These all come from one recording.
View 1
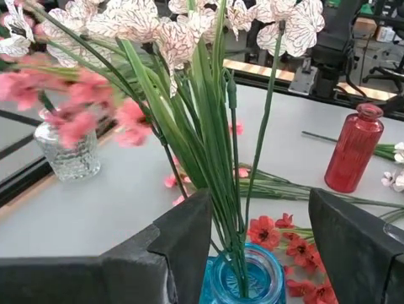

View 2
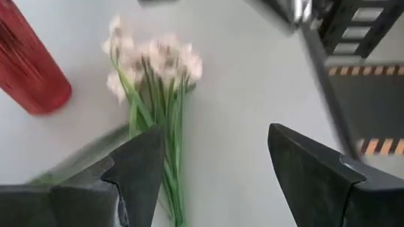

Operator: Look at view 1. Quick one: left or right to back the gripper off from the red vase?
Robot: left
